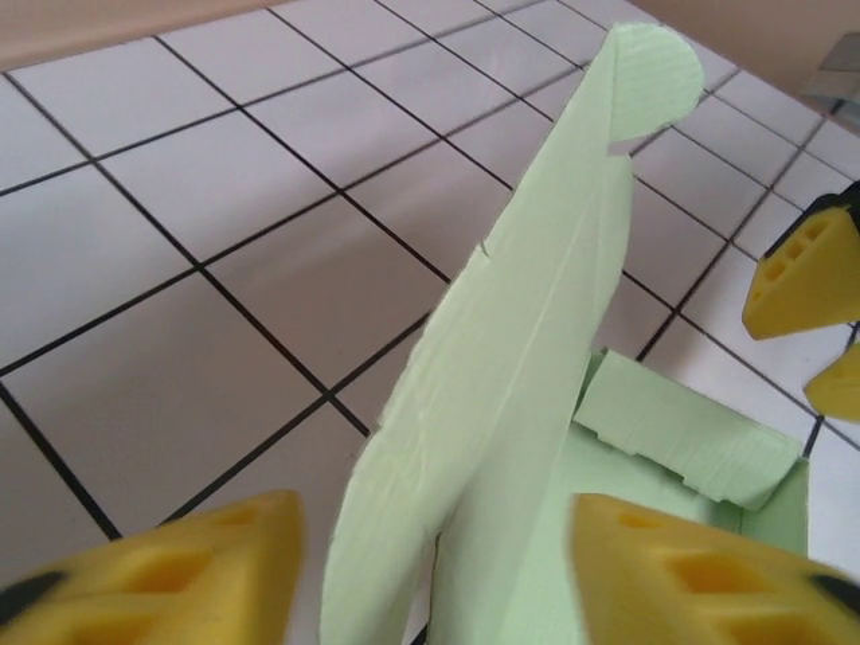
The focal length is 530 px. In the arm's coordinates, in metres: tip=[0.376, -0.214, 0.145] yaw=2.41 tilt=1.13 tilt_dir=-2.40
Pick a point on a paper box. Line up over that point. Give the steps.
Paper box: at (476, 460)
Where the gripper would land: (435, 519)
Error right in the image ≈ 0.009 m
Error up in the image ≈ 0.014 m
Image right, in the arm's axes = (cos(yaw), sin(yaw)) = (cos(2.41), sin(2.41)) = (-0.744, 0.668)
Image up, in the arm's axes = (-sin(yaw), cos(yaw)) = (-0.668, -0.744)
Move = error right × image right + error up × image up = 0.009 × (-0.744, 0.668) + 0.014 × (-0.668, -0.744) = (-0.016, -0.004) m
Goal = tip + move = (0.376, -0.214) + (-0.016, -0.004) = (0.360, -0.218) m
Length of the move = √((-0.016)² + (-0.004)²) = 0.016 m
Already lined up (within 0.02 m)? 0.016 < 0.02, so yes
